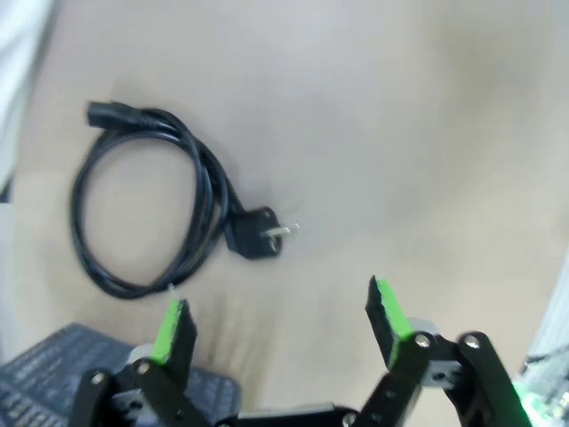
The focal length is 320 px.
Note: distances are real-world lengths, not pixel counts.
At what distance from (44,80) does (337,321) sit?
1.198ft

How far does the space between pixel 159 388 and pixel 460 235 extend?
0.255 metres

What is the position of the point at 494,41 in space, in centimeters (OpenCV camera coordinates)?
(19.4, -16.4, 22.2)

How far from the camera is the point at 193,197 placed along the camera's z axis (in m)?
0.251

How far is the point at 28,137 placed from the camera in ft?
0.805

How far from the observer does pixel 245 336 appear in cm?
27.0

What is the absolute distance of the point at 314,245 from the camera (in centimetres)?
25.5

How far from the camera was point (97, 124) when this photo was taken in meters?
0.215

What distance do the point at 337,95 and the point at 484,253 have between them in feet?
0.623

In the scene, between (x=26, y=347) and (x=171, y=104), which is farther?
(x=26, y=347)

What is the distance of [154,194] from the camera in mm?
252

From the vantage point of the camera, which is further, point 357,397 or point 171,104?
point 357,397

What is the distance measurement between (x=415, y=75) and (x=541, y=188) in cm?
16.7

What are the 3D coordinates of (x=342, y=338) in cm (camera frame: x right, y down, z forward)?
(5.0, 10.5, 26.7)

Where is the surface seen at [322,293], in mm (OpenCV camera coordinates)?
(31, 62, 261)

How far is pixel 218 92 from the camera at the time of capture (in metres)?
0.238

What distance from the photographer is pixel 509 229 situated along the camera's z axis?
0.815 feet

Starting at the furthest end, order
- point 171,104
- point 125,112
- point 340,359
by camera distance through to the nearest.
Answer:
point 340,359
point 171,104
point 125,112

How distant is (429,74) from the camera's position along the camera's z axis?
0.230 meters

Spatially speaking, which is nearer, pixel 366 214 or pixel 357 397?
pixel 366 214

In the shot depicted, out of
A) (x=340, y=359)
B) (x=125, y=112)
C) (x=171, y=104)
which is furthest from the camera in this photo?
(x=340, y=359)

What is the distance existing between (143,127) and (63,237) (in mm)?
142

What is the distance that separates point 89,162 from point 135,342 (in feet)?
0.572
